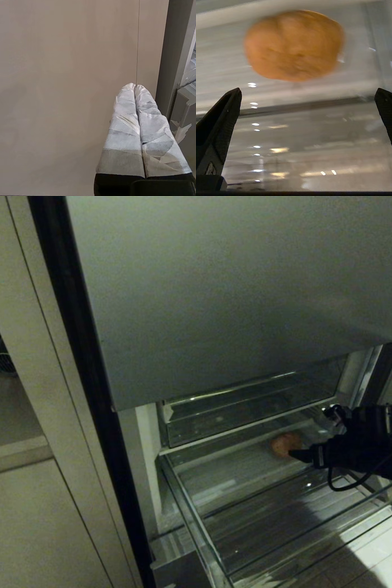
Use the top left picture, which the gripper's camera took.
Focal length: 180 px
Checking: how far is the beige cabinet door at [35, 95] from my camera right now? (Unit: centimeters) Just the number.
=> 28.5
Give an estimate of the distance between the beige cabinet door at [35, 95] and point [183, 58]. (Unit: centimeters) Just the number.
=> 31.5
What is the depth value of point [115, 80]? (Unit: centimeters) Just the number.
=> 35.4
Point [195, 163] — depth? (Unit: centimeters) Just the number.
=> 85.2
